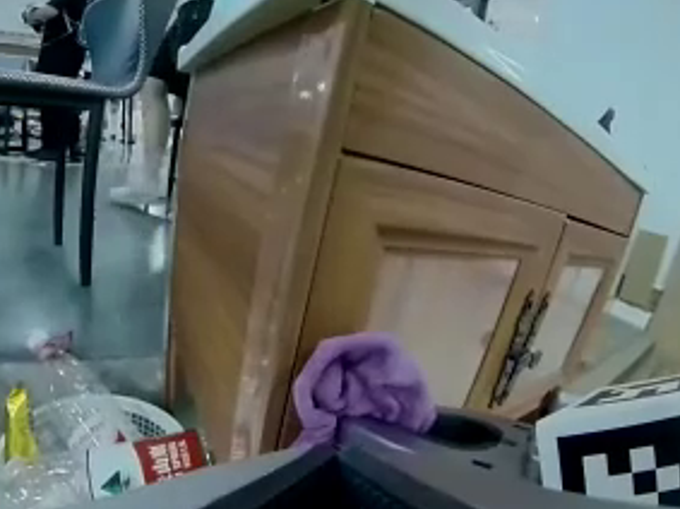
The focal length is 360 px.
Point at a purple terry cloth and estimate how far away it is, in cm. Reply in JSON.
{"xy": [361, 373], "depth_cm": 20.4}
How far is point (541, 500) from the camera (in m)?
0.070
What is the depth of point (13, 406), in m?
0.369
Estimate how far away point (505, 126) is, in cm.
22.7
